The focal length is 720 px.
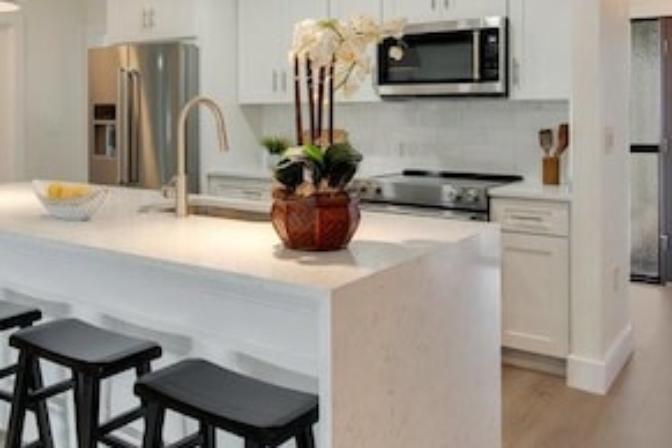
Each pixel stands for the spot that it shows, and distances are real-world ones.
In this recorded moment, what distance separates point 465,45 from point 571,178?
98 centimetres

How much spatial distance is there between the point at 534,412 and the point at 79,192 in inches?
86.6

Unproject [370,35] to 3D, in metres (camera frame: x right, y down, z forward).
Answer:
(0.09, -0.50, 1.89)

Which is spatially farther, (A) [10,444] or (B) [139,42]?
(B) [139,42]

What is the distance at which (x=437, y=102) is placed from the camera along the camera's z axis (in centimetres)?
470

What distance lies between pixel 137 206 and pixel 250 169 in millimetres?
2148

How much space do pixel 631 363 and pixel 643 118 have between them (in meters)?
2.41

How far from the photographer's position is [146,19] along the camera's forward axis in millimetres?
4966

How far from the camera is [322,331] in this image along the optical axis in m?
1.62

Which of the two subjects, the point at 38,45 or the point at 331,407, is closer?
the point at 331,407

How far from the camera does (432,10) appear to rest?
4.13 meters

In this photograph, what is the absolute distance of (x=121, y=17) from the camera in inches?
200

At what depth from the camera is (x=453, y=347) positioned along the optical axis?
2.19 meters

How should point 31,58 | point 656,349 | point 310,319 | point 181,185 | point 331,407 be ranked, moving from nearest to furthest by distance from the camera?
point 331,407 < point 310,319 < point 181,185 < point 656,349 < point 31,58

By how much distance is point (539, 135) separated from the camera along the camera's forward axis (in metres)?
4.34

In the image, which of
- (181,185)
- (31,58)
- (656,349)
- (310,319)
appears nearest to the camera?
(310,319)

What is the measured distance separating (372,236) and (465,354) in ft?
1.45

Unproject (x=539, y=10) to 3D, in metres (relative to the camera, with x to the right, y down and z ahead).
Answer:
(1.06, -1.15, 3.88)

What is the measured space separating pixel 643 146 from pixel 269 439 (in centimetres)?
497

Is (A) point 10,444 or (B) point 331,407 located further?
(A) point 10,444

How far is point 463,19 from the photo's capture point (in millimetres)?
4043

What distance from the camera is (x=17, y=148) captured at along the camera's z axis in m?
5.78

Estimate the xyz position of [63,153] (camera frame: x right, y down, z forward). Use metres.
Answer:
(-2.50, -0.64, 6.28)
